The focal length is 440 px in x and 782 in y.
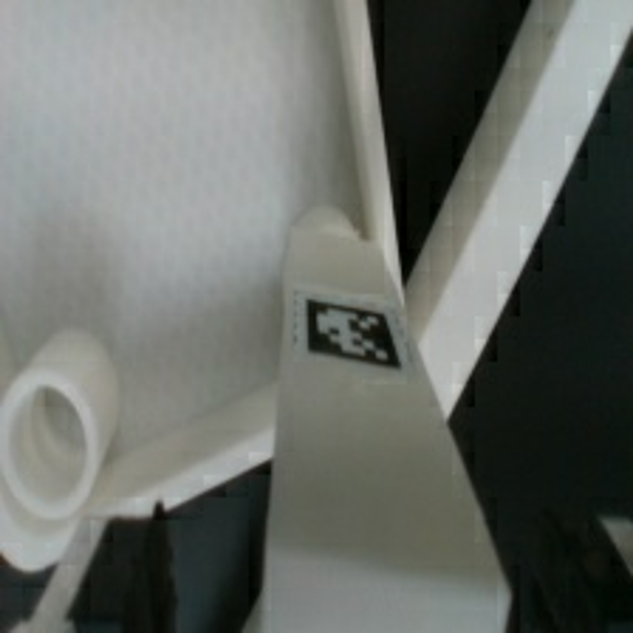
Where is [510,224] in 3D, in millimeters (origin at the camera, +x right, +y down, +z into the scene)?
(68, -18, 161)

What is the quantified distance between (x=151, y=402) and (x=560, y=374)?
7.18 inches

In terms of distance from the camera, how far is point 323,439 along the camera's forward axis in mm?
71

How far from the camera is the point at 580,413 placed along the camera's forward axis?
211mm

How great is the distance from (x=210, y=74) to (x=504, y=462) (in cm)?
16.2

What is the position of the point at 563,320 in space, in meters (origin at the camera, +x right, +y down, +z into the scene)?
(0.110, 0.002, 0.202)

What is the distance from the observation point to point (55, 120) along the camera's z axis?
0.165 metres

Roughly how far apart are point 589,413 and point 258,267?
16.0cm

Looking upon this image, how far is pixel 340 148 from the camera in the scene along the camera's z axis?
0.176 metres

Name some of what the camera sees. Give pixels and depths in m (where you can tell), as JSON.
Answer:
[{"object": "socket", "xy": [52, 430], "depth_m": 0.185}, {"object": "tabletop floor", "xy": [170, 170], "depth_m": 0.172}, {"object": "leg", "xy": [368, 467]}]

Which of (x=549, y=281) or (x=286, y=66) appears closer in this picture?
(x=286, y=66)

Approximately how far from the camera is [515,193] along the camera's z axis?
159mm

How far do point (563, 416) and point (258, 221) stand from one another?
0.494ft

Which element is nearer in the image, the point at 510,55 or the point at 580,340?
the point at 510,55

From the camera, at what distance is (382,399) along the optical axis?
0.265ft

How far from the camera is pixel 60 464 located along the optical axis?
18.4cm

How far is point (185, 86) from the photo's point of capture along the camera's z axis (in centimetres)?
16.8
